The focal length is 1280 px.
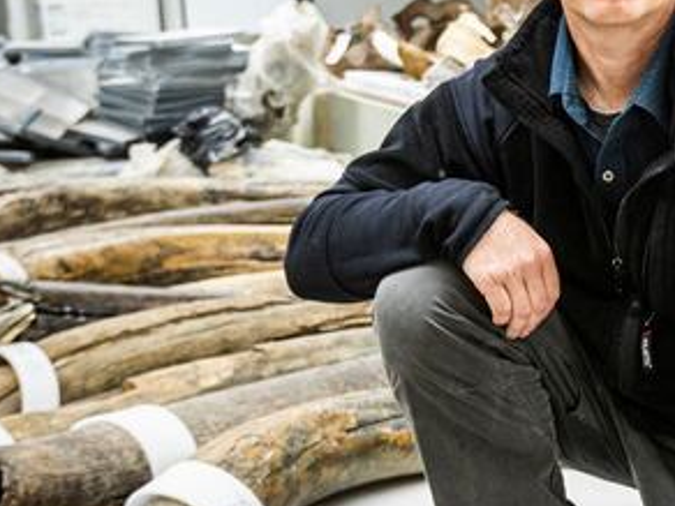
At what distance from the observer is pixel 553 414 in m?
1.82

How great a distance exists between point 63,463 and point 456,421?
2.35 ft

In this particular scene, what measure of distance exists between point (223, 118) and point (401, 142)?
3.47 m

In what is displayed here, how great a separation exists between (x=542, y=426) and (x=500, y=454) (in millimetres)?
70

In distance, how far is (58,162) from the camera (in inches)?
206

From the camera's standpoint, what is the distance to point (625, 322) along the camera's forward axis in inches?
66.3

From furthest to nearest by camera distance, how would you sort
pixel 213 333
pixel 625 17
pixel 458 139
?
pixel 213 333, pixel 458 139, pixel 625 17

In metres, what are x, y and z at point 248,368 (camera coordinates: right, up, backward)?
(-0.18, -0.24, -2.73)

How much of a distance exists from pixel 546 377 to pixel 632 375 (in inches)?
5.6

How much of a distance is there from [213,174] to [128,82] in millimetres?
729

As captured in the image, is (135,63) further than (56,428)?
Yes

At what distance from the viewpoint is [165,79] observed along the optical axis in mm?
5426

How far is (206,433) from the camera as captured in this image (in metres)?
2.41

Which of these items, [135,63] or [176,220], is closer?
[176,220]

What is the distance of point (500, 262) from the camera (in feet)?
5.24

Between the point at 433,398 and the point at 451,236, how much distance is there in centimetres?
22

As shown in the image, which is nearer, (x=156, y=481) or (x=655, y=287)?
(x=655, y=287)

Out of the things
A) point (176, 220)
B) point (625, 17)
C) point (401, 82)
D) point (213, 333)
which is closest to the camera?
point (625, 17)

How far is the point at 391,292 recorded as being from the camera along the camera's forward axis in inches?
67.3

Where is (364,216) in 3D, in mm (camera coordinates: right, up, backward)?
(38, 50, -1762)

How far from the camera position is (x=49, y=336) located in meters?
2.98

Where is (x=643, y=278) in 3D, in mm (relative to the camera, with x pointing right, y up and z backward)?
(396, -32, -1622)

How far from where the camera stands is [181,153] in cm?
509
